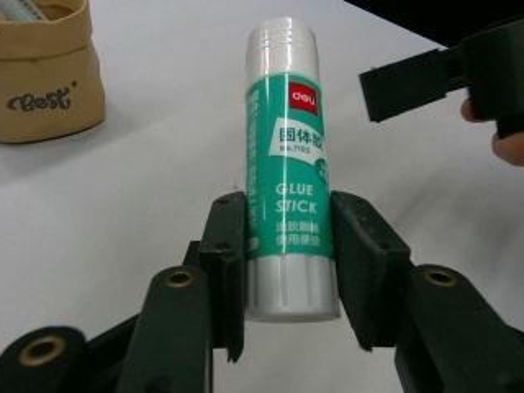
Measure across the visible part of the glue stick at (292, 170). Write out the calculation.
Actual size ≈ 1.9 cm
Endpoints: (248, 170), (326, 170)
Apparent size = 326 - 248 = 78 px
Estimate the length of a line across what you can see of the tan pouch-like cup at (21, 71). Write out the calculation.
Actual size ≈ 7.1 cm
Endpoints: (12, 21), (34, 140)
Apparent size = √((34 - 12)² + (140 - 21)²) = 121 px
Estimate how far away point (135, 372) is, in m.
0.047
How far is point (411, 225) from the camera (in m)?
0.229
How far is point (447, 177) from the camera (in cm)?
26.7
